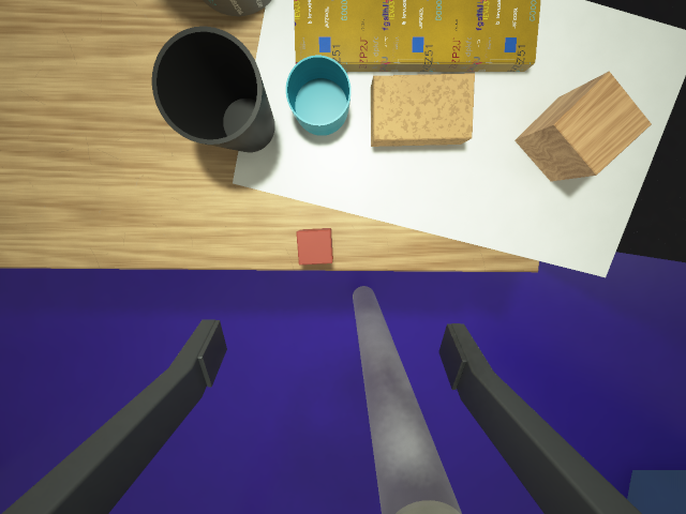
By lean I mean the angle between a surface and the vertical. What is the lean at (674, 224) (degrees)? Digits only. 0
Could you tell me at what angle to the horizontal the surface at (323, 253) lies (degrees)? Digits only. 0
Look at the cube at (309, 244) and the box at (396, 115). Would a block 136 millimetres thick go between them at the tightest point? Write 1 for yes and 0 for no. 0
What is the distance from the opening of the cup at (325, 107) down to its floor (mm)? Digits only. 35
